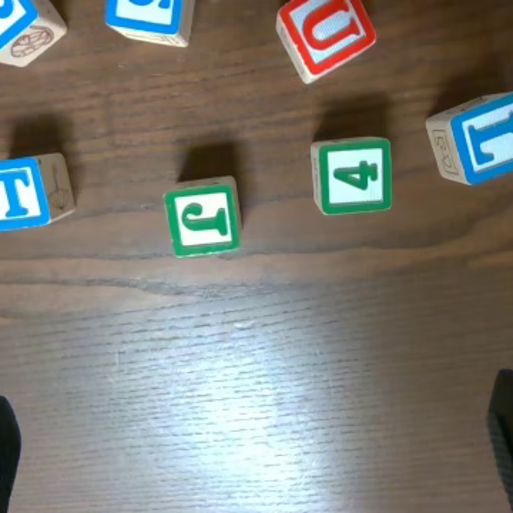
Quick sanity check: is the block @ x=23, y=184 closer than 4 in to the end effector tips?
No
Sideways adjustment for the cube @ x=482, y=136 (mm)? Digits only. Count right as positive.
99
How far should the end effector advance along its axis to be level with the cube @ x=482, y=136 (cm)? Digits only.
12.1
